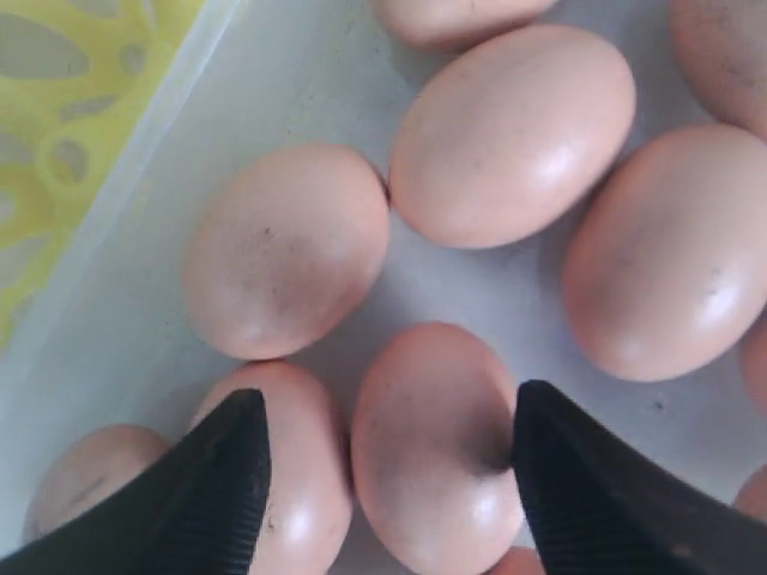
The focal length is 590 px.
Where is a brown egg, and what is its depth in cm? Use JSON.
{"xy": [507, 138], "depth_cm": 11.8}
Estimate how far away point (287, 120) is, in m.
0.167
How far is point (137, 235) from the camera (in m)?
0.175
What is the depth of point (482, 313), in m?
0.165
